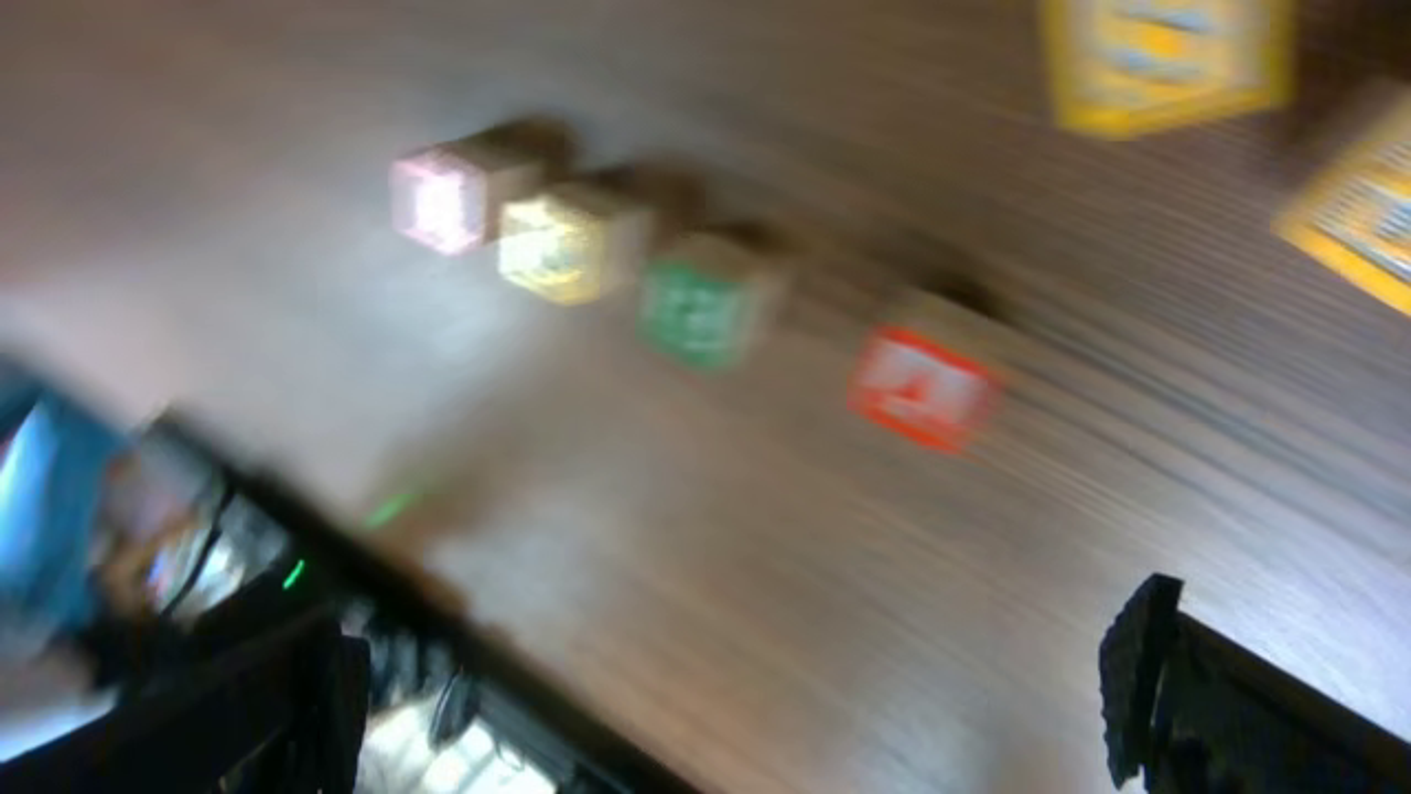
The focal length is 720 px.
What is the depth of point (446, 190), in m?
0.257
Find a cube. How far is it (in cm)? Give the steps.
Position in the image: (468, 175)
Endpoints: (456, 143), (481, 243)
Apparent span = sqrt((481 - 456)^2 + (243 - 143)^2) = 103 px
Physical span ≈ 3.9 cm
Depth = focal length * physical span / apparent span = 720 * 3.9 / 103 = 27.3 cm
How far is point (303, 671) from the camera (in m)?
0.080
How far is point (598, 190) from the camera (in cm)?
25.4
